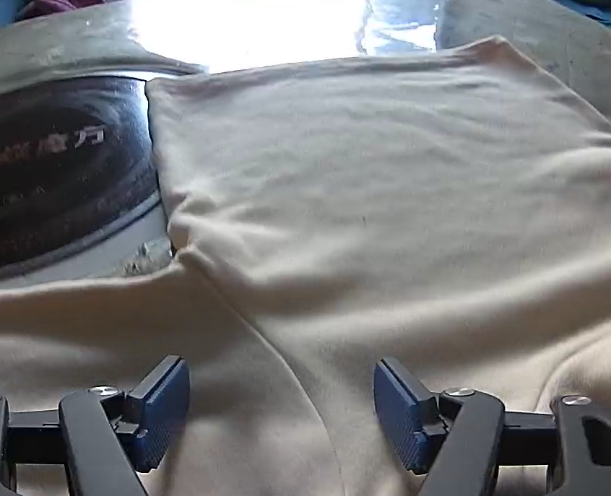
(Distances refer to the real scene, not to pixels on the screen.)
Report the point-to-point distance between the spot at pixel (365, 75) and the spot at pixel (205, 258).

I get 21.5 cm.

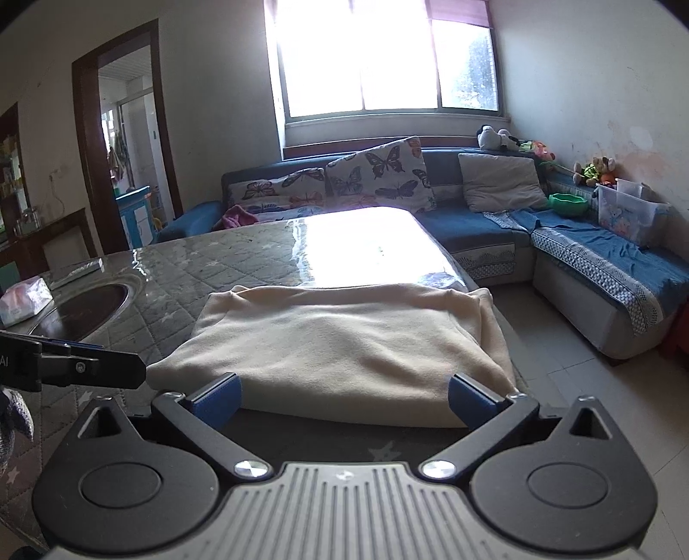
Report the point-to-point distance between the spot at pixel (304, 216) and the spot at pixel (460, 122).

I get 182.0 cm.

